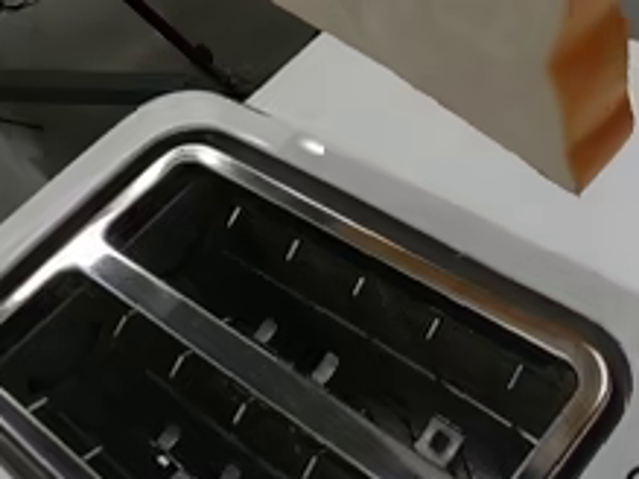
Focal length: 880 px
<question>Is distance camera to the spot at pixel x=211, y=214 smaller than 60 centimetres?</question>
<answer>yes</answer>
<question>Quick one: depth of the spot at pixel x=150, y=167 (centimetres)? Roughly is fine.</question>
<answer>27 centimetres</answer>
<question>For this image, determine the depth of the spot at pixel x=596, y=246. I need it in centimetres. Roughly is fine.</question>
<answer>49 centimetres</answer>
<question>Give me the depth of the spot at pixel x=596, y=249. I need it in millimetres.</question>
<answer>493 millimetres</answer>
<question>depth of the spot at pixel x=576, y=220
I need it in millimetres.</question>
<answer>509 millimetres</answer>
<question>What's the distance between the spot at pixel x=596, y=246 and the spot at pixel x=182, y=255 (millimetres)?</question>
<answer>289 millimetres</answer>
